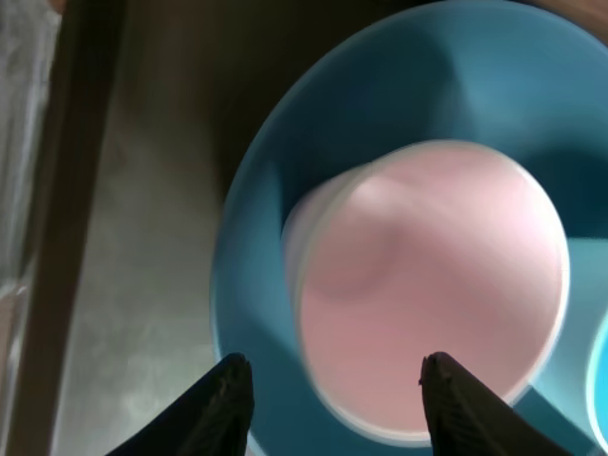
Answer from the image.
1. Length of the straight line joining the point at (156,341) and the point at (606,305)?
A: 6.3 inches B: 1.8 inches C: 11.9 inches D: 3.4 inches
A
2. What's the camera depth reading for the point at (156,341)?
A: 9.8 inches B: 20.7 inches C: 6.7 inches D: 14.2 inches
C
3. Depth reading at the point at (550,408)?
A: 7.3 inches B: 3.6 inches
A
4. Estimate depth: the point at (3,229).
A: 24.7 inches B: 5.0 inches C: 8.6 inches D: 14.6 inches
B
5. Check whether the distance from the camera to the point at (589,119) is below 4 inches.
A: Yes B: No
B
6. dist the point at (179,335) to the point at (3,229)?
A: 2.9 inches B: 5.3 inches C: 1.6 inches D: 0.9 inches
A
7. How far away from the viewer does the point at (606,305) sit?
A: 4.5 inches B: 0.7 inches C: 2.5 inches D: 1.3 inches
A
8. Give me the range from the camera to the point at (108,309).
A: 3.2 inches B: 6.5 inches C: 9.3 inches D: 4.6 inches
B
